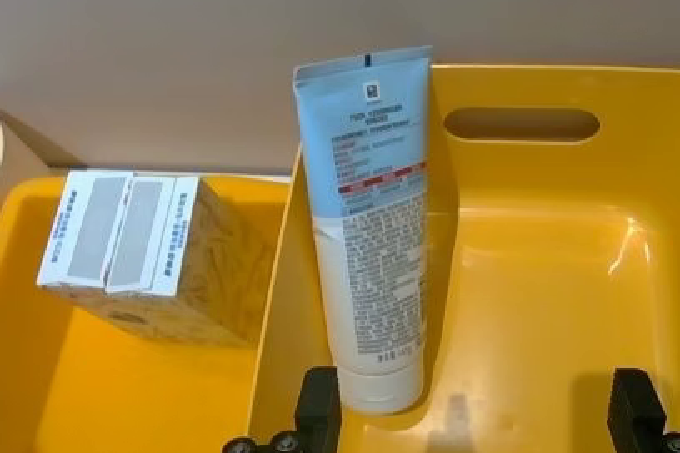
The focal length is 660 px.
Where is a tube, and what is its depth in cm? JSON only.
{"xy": [360, 104], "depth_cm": 28.1}
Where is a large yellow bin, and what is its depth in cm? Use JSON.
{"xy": [590, 253], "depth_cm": 39.4}
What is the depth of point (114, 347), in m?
0.39
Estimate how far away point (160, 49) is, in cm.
32.6
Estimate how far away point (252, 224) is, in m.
0.36
